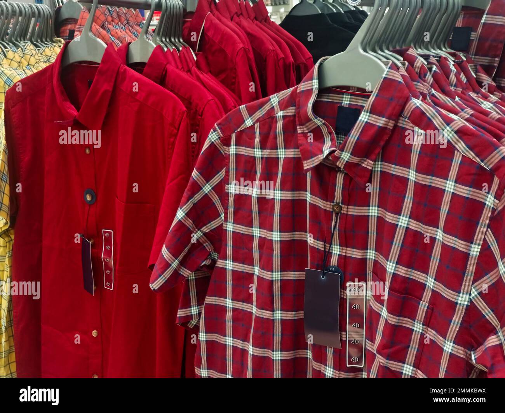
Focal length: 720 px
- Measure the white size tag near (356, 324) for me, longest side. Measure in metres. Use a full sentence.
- In the real world, the longest dimension of the white size tag near (356, 324) is about 0.124 m.
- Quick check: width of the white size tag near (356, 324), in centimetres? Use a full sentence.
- The estimated width of the white size tag near (356, 324) is 2.5 cm.
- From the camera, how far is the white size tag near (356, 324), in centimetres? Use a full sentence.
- The white size tag near (356, 324) sits 106.9 cm from the camera.
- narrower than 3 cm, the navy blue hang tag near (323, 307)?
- Nope.
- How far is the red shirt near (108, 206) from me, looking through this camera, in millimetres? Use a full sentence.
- Seen from the camera, the red shirt near (108, 206) lies at a depth of 1300 mm.
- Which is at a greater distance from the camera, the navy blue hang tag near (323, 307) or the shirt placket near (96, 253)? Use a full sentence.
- Looking at the navy blue hang tag near (323, 307) and the shirt placket near (96, 253), the one further back is the shirt placket.
